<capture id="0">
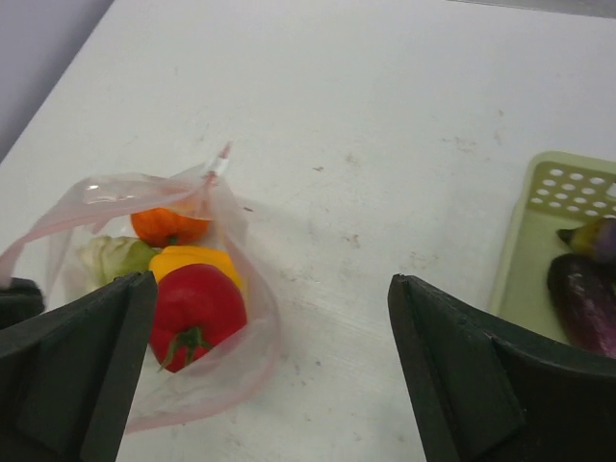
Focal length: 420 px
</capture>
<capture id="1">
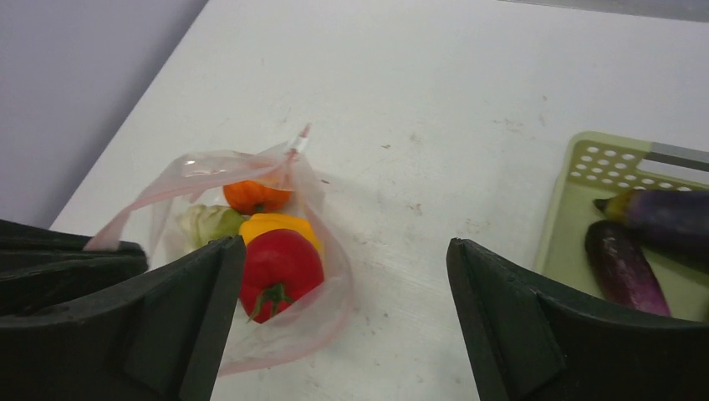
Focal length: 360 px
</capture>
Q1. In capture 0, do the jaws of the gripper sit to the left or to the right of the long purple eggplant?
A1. Left

